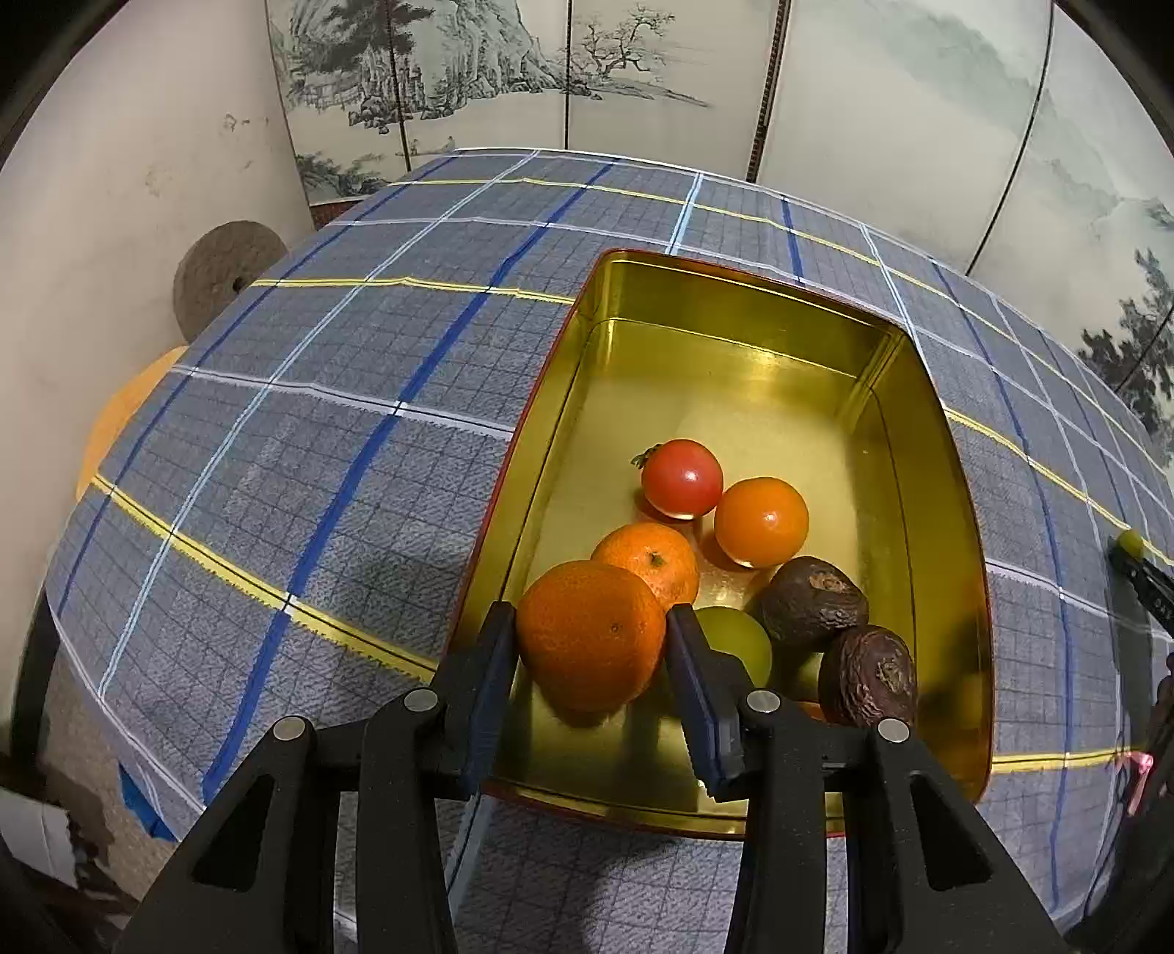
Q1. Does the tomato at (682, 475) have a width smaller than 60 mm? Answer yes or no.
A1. Yes

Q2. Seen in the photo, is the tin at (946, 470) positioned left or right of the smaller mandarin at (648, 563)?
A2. right

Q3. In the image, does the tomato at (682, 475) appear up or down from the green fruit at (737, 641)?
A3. up

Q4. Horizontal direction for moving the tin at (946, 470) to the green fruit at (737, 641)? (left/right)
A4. left

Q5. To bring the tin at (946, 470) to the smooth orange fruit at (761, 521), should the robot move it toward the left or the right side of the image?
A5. left

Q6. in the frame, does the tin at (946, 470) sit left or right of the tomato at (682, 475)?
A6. right

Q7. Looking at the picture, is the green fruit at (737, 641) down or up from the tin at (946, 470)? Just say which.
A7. down

